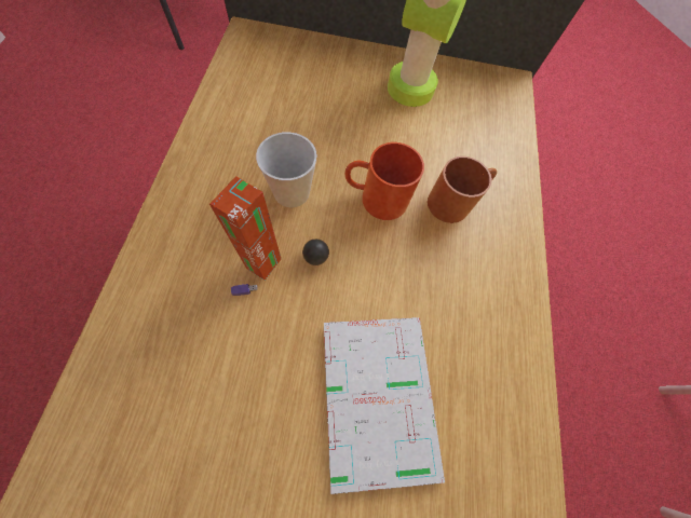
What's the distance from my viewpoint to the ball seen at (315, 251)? Around 50.7 cm
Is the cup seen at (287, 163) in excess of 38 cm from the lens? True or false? True
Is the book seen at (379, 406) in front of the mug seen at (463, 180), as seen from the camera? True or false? True
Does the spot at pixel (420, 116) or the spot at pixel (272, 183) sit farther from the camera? The spot at pixel (420, 116)
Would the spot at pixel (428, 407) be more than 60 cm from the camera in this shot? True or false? False
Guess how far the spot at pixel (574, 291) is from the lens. Around 130.9 cm
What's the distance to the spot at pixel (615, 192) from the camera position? Around 151.5 cm
